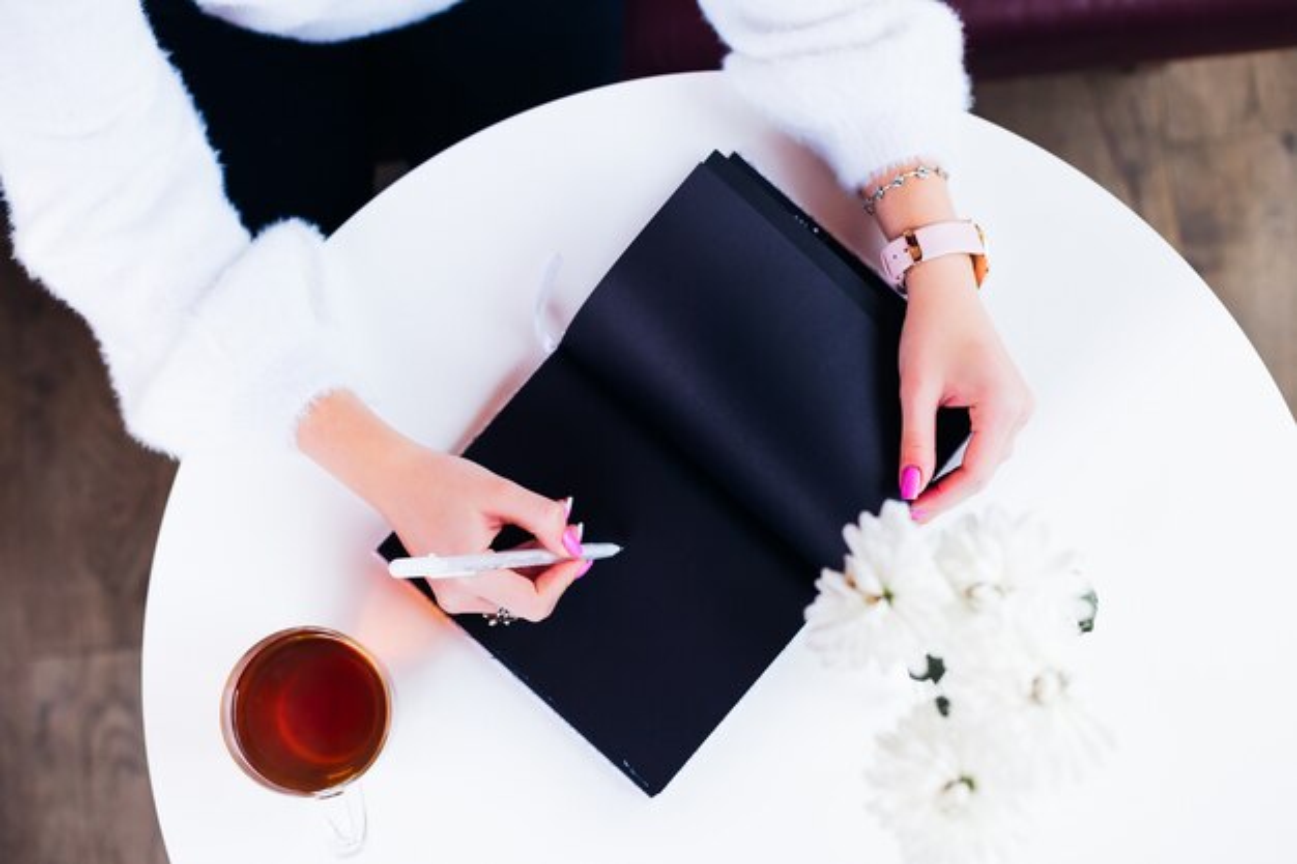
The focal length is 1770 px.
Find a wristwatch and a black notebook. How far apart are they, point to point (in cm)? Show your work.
Wristwatch: at (933, 249), depth ≈ 104.6 cm
Black notebook: at (699, 465), depth ≈ 103.1 cm
Offset in the image plane ≈ 18.8 cm
Depth offset = 104.6 - 103.1 = 1.5 cm
Straight-line distance = √(offset in the image plane² + depth offset²) = √(18.8² + 1.5²) = 18.9 cm
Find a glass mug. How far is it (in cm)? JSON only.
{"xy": [309, 722], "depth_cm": 102.4}
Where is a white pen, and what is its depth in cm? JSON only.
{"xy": [492, 562], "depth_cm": 94.5}
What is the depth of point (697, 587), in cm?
102.8
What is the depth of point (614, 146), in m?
1.101
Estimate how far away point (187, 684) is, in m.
1.047
